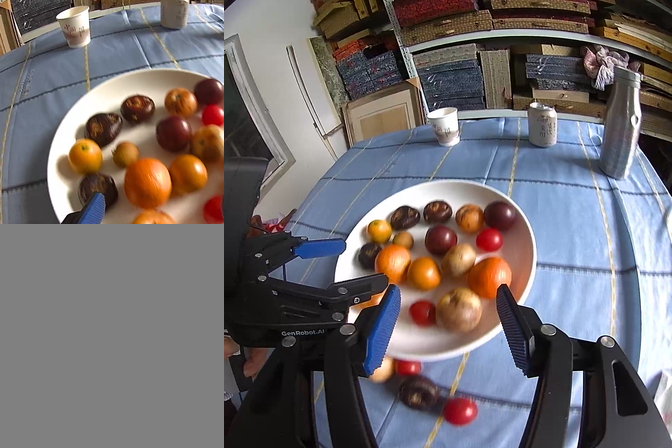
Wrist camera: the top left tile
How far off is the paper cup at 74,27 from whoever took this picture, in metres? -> About 0.378 m
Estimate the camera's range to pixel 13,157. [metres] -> About 0.258 m
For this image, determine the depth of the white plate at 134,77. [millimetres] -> About 262 mm
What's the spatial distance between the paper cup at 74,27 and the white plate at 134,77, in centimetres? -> About 21.1 cm
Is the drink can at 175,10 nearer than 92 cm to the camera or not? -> Yes
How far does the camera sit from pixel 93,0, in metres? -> About 1.123 m
